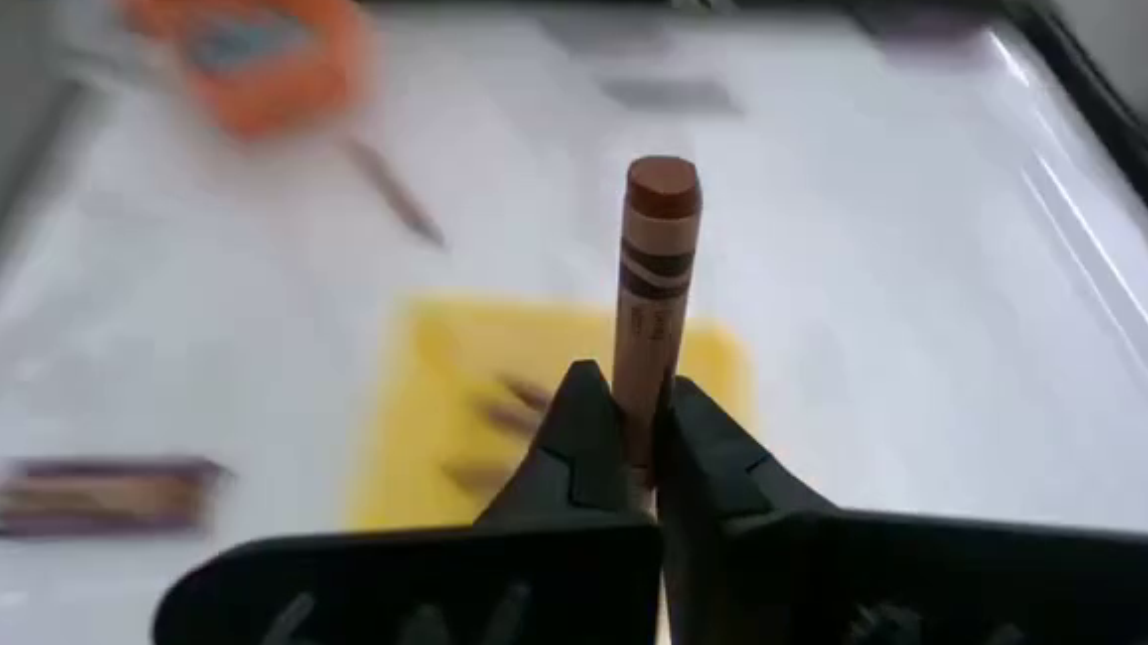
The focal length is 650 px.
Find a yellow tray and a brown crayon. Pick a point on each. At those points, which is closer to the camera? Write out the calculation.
Yellow tray: pixel (463, 342), depth ≈ 31.2 cm
Brown crayon: pixel (662, 183), depth ≈ 7.2 cm
Compare the depths: 7.2 < 31.2
Closer to the camera: brown crayon
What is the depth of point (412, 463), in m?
0.31
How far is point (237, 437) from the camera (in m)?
0.32
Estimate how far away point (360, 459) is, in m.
0.31
